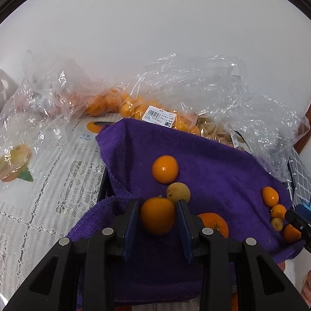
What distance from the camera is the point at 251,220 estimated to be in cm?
16.8

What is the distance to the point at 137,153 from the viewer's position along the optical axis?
0.199 metres

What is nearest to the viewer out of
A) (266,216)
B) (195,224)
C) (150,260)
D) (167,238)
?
(195,224)

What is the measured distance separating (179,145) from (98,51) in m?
0.298

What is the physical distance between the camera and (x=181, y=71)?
0.279 m

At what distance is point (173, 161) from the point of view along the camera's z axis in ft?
0.571

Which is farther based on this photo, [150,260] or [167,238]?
[167,238]

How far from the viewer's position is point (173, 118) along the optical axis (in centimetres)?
27.1

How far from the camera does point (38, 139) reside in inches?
6.07

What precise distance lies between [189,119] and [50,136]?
24.7 cm

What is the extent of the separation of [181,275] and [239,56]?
472mm

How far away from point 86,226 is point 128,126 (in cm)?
14.8

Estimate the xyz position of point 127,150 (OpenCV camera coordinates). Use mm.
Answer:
(-36, -6, 184)

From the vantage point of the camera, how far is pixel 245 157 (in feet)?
0.821

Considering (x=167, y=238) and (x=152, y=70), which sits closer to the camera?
(x=167, y=238)

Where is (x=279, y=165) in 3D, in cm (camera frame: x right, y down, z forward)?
(29.6, 1.8, 25.7)

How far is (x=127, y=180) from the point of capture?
15.8 cm
